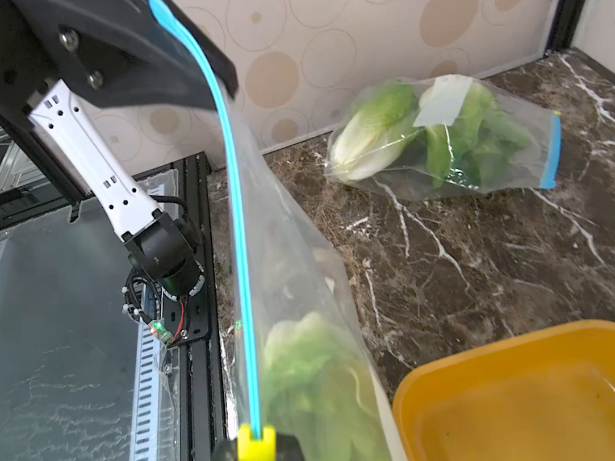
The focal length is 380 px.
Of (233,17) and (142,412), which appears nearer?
(142,412)

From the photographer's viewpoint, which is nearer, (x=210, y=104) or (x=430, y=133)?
(x=210, y=104)

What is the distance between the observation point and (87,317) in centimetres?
59.0

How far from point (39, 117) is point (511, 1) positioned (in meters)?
0.805

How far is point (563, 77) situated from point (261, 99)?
0.530m

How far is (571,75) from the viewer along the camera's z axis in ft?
2.409

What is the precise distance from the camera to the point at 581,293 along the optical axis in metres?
0.501

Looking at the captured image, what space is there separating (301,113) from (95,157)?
45.9 centimetres

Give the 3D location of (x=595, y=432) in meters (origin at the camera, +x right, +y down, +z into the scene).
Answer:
(0.276, 0.185, 0.410)

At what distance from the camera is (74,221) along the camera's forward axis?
0.742 m

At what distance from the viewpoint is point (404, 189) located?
2.117 feet

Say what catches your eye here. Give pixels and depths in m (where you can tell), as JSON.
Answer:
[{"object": "yellow slider", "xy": [256, 455], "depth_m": 0.082}, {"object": "blue zip strip", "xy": [237, 234]}]

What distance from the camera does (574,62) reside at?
0.755 meters

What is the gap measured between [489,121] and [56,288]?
745 mm

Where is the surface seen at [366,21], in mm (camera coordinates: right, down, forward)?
(99, -346, 710)

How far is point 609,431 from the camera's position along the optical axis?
40.9 centimetres

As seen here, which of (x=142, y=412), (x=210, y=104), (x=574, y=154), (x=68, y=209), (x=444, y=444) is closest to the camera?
(x=210, y=104)

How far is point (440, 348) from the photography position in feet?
1.587
